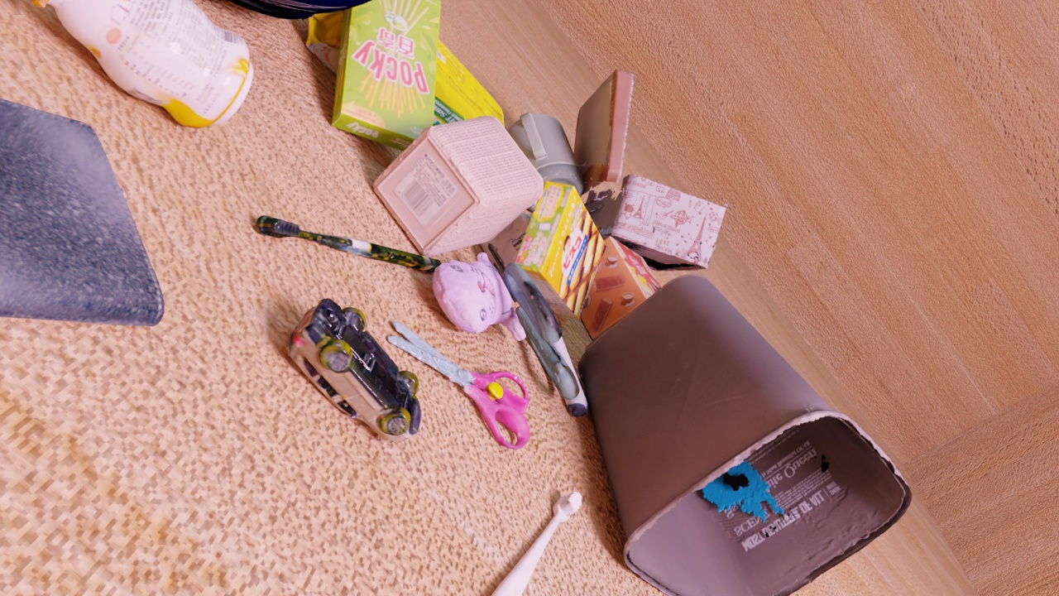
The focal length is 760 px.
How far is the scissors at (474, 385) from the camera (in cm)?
52.6
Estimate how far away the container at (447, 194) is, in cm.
64.0
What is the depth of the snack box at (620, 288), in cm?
87.5
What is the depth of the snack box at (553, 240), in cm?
72.9
